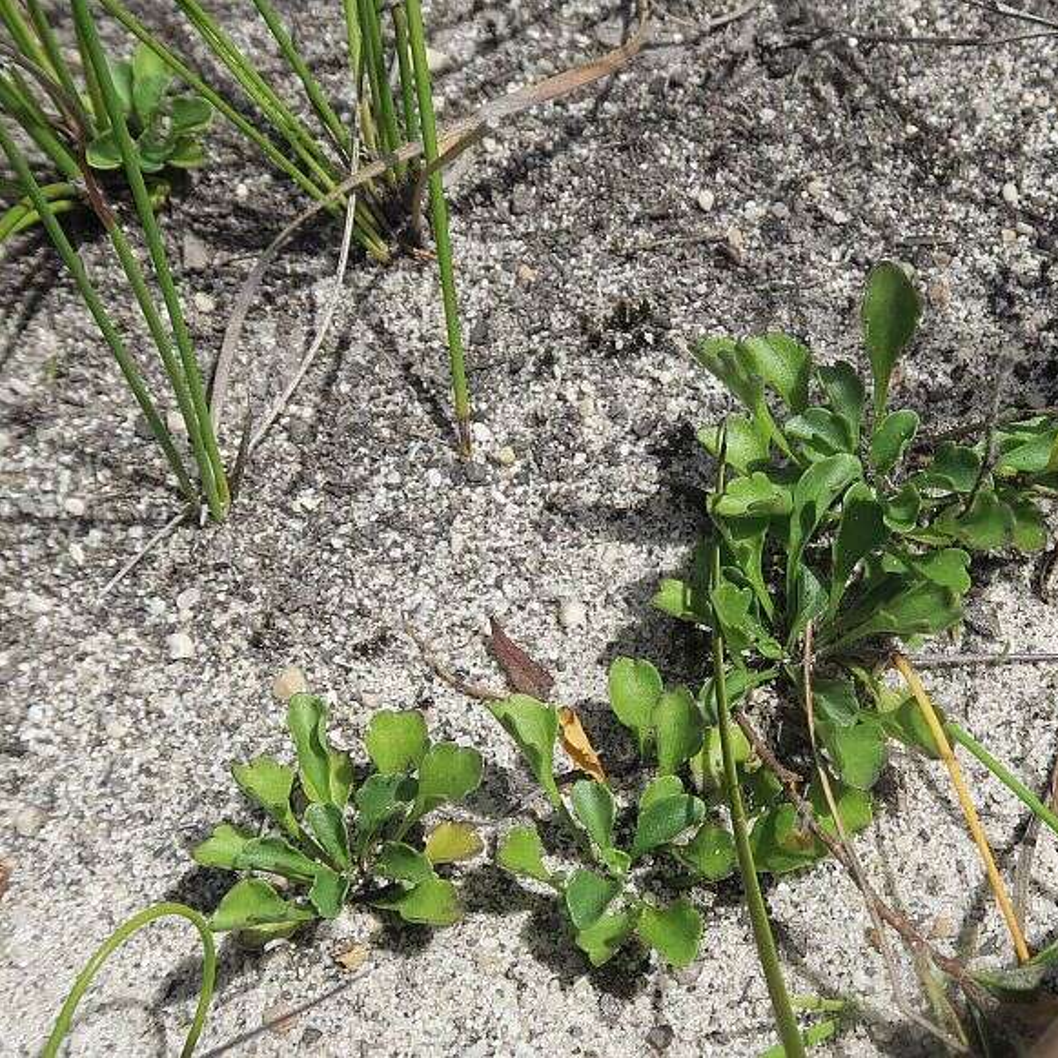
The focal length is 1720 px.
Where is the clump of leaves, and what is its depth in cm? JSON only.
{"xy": [853, 521], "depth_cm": 20.4}
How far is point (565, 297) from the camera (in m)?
0.23
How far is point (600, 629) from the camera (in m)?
0.22
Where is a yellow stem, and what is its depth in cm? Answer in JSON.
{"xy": [964, 803], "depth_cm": 20.7}
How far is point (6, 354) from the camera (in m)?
0.22
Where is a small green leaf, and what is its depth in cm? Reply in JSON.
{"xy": [887, 325], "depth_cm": 20.8}
